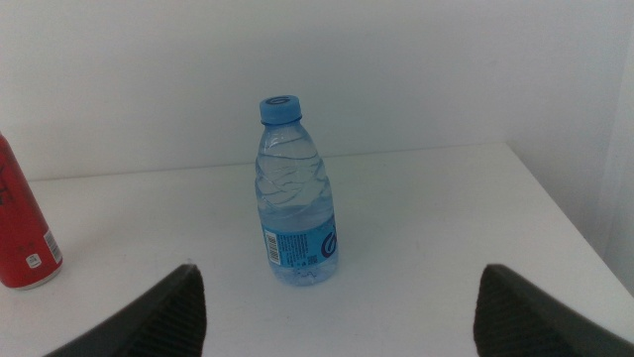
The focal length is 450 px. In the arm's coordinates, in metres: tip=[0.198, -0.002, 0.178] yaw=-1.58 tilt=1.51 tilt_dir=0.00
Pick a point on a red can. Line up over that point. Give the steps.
Red can: pixel (30, 249)
Spot straight below the gripper: below the image
Error right in the image ≈ -0.297 m
Error up in the image ≈ 0.266 m
Image right, in the arm's axes = (cos(yaw), sin(yaw)) = (cos(-1.58), sin(-1.58)) = (-0.009, -1.000)
Image up, in the arm's axes = (-sin(yaw), cos(yaw)) = (1.000, -0.009)
Move = error right · image right + error up · image up = -0.297 · (-0.009, -1.000) + 0.266 · (1.000, -0.009) = (0.269, 0.295) m
Target = tip + move = (0.198, -0.002) + (0.269, 0.295) = (0.467, 0.293) m
Distance to move = √(0.269² + 0.295²) = 0.399 m
Lined up already (within 0.02 m)? 0.399 ≥ 0.02, so no
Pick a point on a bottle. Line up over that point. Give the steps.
Bottle: pixel (293, 192)
Spot straight below the gripper: below the image
Error right in the image ≈ -0.034 m
Error up in the image ≈ 0.224 m
Image right, in the arm's axes = (cos(yaw), sin(yaw)) = (cos(-1.58), sin(-1.58)) = (-0.009, -1.000)
Image up, in the arm's axes = (-sin(yaw), cos(yaw)) = (1.000, -0.009)
Move = error right · image right + error up · image up = -0.034 · (-0.009, -1.000) + 0.224 · (1.000, -0.009) = (0.224, 0.032) m
Target = tip + move = (0.198, -0.002) + (0.224, 0.032) = (0.422, 0.030) m
Distance to move = √(0.224² + 0.032²) = 0.226 m
Lined up already (within 0.02 m)? 0.226 ≥ 0.02, so no
